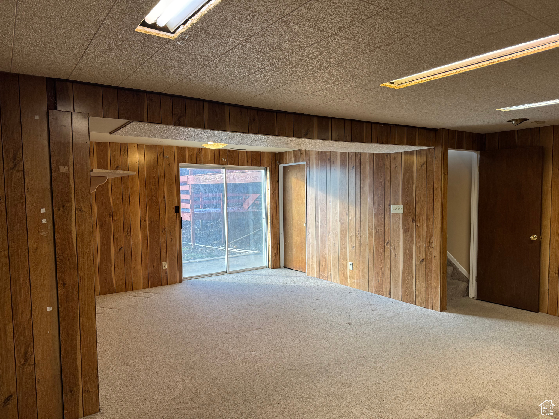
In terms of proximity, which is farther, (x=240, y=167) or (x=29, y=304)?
(x=240, y=167)

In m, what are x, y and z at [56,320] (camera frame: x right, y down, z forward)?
(-1.41, 0.70, 2.34)

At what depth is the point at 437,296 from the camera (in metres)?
4.45

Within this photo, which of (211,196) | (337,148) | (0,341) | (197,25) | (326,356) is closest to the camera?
(197,25)

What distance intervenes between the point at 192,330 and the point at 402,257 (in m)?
2.77

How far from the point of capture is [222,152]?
20.9 feet

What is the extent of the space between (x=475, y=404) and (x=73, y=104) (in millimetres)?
3281

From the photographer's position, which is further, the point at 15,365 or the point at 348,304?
the point at 348,304

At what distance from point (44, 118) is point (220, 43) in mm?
1293

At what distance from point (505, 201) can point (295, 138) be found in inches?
117

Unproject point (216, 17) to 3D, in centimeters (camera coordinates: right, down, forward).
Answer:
(-25, -75, 145)

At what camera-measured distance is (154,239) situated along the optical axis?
5727 millimetres

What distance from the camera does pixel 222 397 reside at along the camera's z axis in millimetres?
2658

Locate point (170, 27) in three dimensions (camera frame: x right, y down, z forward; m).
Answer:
(-0.46, -0.77, 1.57)

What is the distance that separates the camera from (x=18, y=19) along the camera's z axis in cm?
143

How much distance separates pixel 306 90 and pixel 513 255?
366cm

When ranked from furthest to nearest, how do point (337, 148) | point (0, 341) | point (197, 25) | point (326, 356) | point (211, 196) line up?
point (211, 196) → point (337, 148) → point (326, 356) → point (0, 341) → point (197, 25)

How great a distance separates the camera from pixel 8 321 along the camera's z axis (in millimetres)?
2186

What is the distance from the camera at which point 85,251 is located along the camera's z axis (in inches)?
95.1

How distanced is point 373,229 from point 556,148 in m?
2.30

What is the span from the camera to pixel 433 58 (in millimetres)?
1933

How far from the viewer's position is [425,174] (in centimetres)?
455

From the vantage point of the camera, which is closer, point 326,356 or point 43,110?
point 43,110
